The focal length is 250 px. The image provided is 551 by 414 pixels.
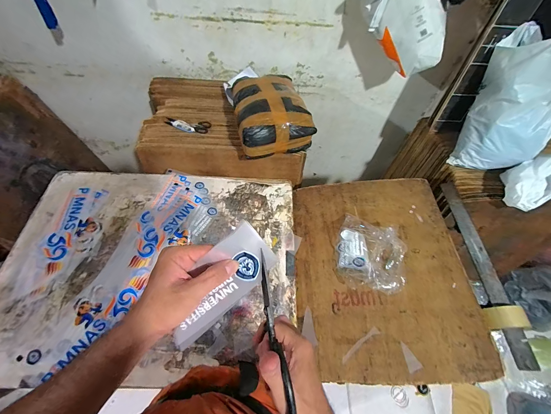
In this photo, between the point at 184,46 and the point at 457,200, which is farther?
the point at 184,46

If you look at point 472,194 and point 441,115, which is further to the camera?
point 441,115

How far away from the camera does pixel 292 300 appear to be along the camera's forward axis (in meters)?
0.671

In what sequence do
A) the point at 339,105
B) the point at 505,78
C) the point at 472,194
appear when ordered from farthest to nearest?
the point at 339,105, the point at 472,194, the point at 505,78

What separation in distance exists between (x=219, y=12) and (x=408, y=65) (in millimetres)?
698

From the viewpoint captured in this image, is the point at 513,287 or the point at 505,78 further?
the point at 513,287

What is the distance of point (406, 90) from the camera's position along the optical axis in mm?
1158

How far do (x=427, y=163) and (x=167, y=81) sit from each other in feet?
3.901

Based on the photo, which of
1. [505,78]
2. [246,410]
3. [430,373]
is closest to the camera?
[246,410]

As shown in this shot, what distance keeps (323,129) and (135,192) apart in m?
0.959

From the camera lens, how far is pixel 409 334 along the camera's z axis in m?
0.610

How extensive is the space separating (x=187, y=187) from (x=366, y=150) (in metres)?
1.079

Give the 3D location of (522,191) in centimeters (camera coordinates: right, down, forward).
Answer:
(74.3, -4.8, 74.6)

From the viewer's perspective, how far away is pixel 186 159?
930 mm

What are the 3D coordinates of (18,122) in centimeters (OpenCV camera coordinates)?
(-108.9, -35.8, 105.1)

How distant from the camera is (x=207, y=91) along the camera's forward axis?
1068 mm

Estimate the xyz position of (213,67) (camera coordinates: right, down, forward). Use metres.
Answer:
(-0.269, -0.604, 1.078)

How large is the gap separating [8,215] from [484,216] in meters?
1.891

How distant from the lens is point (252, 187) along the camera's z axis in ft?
2.824

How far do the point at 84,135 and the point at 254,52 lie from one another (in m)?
1.059

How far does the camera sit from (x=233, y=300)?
0.272 m

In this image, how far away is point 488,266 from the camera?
2.122 feet

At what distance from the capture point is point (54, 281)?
26.36 inches
